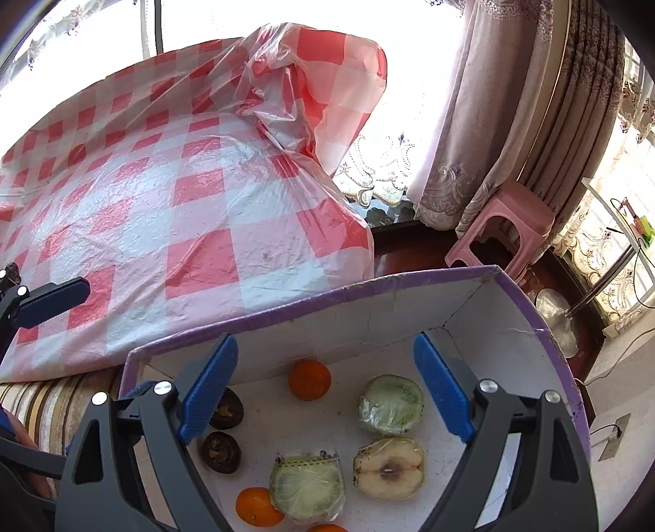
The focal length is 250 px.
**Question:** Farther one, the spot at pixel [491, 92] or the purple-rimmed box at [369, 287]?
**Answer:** the spot at pixel [491, 92]

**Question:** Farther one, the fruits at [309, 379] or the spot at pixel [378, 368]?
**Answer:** the spot at pixel [378, 368]

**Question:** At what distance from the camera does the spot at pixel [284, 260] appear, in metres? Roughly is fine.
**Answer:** 0.18 metres

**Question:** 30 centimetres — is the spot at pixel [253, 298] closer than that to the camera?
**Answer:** yes

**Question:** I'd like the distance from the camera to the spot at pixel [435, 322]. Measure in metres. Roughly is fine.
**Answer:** 0.25 metres

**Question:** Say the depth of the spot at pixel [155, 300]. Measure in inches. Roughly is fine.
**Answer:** 6 inches

